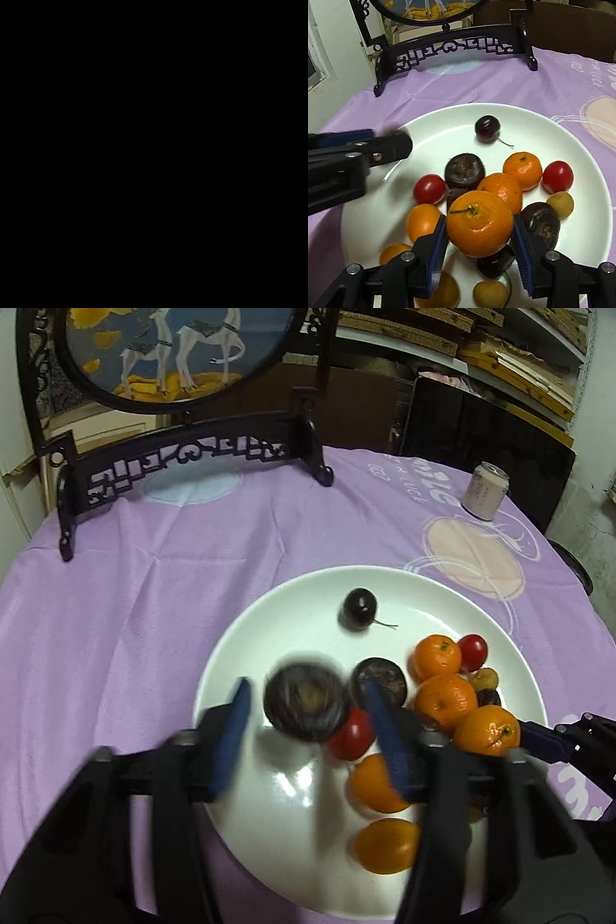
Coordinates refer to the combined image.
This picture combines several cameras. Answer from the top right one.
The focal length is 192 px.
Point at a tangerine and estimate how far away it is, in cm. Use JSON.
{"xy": [480, 223], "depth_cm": 9.6}
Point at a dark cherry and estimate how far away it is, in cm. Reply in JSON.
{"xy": [487, 127], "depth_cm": 21.0}
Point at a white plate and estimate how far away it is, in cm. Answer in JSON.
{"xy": [592, 162], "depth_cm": 16.2}
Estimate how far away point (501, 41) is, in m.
0.38
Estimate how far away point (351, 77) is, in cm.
97.3
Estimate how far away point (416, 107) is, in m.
0.32
